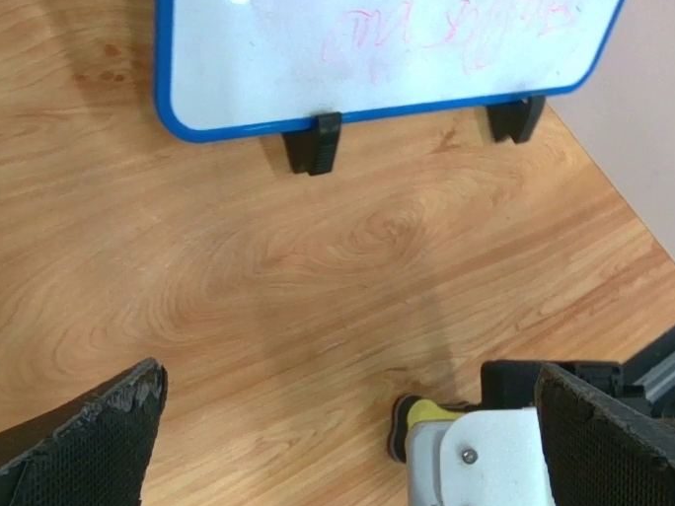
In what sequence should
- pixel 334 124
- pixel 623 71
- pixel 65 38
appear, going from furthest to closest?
pixel 623 71 > pixel 334 124 > pixel 65 38

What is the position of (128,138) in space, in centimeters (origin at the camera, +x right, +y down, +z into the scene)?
(-8.9, -4.9, 28.0)

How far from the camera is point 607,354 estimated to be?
482 millimetres

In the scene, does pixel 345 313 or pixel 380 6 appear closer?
pixel 380 6

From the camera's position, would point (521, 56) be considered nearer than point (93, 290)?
No

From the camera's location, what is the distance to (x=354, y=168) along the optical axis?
1.139ft

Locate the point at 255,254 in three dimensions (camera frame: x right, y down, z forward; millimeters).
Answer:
(-40, 1, 313)

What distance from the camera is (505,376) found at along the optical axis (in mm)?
261

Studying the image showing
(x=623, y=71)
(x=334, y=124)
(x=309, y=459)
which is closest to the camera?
(x=334, y=124)

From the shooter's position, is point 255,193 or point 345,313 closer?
point 255,193

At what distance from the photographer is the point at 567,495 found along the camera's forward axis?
4.73 inches

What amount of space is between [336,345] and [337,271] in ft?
0.129

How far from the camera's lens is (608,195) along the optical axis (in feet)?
1.577

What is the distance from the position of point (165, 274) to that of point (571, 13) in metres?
0.271

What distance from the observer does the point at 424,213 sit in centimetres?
37.5

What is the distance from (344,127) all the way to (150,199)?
11.3cm

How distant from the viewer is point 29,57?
258 mm

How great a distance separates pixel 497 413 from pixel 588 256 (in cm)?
29.6

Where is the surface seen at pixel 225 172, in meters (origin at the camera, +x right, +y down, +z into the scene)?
(-0.052, -0.037, 0.305)

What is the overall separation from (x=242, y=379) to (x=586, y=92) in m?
0.325

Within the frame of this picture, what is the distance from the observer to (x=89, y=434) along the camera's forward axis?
0.345 feet

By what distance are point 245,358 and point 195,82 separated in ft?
0.429

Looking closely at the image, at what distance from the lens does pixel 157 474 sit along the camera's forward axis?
0.283 meters
